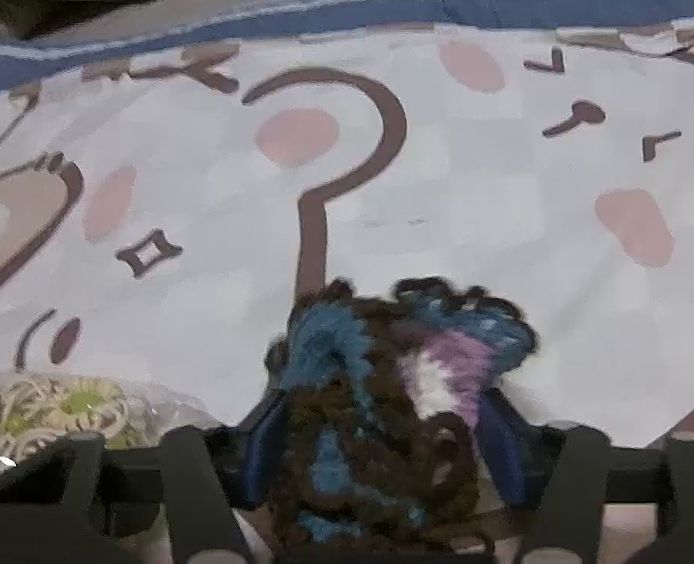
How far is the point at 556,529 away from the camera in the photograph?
63 millimetres

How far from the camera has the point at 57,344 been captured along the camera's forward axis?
0.785 ft

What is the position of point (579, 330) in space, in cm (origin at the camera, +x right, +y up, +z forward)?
(8.6, -1.9, 20.0)

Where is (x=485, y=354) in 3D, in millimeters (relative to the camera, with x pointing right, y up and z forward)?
(35, -19, 141)

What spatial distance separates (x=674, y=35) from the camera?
0.941 feet

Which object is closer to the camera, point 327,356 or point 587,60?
point 327,356

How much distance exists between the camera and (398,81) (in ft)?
0.967

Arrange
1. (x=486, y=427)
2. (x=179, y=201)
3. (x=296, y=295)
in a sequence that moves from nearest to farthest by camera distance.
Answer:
(x=486, y=427) < (x=296, y=295) < (x=179, y=201)

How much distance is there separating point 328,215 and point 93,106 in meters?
0.197

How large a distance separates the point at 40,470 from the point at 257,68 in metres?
0.290

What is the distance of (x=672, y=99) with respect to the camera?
0.838 ft

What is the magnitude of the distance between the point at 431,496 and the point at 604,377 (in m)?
0.101

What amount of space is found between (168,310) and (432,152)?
0.141m

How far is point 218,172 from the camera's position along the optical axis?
0.918 ft

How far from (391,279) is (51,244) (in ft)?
0.613

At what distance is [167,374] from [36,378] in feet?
0.177

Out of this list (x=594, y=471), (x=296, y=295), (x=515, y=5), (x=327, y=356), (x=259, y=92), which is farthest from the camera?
(x=515, y=5)

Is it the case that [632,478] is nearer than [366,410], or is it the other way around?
[632,478]

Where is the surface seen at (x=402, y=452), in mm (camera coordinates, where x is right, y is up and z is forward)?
(12, -37, 121)

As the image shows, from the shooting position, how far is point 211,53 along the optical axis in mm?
335

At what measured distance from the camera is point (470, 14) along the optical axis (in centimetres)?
34.0

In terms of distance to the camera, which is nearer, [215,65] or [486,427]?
[486,427]

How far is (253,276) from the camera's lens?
0.240 meters
